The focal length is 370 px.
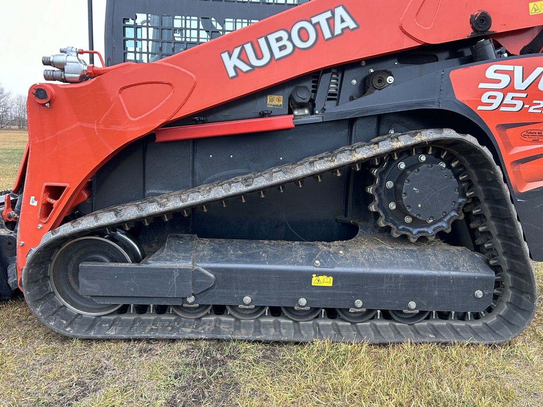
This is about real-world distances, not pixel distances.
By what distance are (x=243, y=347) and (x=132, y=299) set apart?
0.78 m

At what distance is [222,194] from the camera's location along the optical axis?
2255mm

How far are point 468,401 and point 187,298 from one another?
1.71m

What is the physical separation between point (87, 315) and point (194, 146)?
139 cm

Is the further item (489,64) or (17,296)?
(17,296)

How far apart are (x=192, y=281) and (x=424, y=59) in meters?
2.10

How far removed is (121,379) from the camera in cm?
211

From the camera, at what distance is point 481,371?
7.41 feet

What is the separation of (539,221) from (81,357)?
3083 mm

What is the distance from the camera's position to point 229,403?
1957 millimetres

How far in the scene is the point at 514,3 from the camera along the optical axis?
230 centimetres

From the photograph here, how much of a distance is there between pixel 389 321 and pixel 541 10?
86.3 inches

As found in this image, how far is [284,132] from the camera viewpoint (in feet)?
8.44

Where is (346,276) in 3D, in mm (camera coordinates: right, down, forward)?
(484, 472, 2403)

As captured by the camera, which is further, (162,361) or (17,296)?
(17,296)

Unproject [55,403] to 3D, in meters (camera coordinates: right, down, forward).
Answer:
(-1.13, 1.04, 1.95)

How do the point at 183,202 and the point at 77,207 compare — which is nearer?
the point at 183,202

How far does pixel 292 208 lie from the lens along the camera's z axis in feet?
9.35

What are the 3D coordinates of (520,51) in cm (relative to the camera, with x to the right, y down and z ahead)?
(164, -100, 248)

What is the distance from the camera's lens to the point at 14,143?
2603 cm

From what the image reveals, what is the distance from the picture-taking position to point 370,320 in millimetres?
2606
